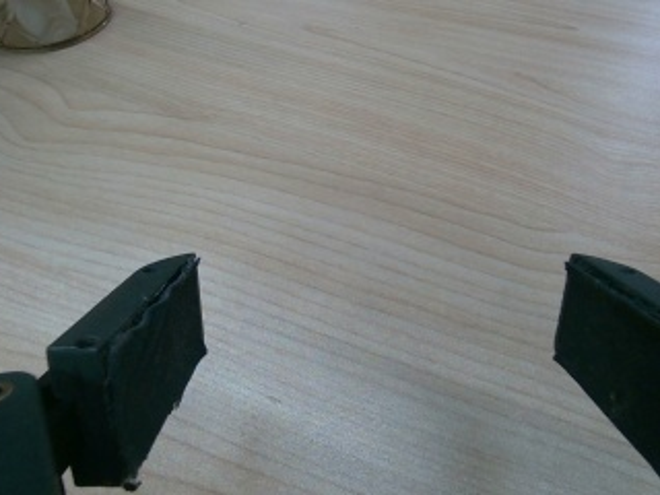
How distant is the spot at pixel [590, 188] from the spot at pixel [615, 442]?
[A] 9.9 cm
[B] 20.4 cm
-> A
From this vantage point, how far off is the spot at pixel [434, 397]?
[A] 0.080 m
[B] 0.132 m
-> B
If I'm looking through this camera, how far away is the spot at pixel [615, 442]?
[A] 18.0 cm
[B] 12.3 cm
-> B
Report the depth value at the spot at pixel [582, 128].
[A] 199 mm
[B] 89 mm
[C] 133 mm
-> A
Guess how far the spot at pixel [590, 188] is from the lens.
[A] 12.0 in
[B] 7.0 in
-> B
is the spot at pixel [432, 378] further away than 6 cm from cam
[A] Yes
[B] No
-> A
